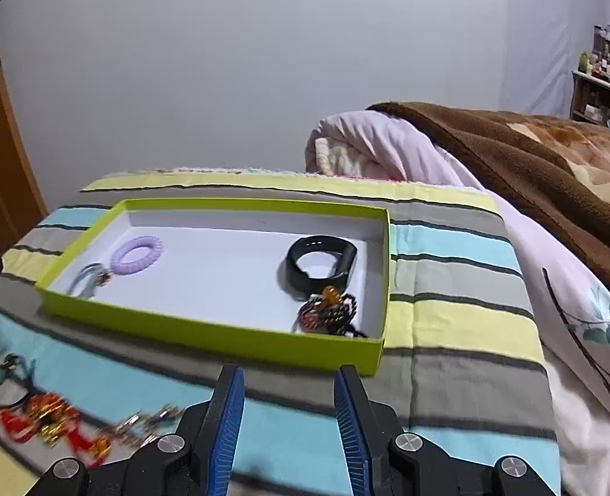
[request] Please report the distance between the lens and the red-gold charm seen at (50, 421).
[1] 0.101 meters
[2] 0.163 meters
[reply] [2] 0.163 meters
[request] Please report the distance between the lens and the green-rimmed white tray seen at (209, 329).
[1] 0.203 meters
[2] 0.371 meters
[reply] [1] 0.203 meters
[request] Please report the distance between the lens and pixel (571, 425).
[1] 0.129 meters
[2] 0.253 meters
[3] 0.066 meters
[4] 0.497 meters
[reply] [2] 0.253 meters
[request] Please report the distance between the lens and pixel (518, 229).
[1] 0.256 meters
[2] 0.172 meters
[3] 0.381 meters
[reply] [3] 0.381 meters
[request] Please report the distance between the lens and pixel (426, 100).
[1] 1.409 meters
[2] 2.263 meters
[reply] [1] 1.409 meters
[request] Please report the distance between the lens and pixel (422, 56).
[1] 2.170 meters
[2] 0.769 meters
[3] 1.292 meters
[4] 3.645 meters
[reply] [3] 1.292 meters
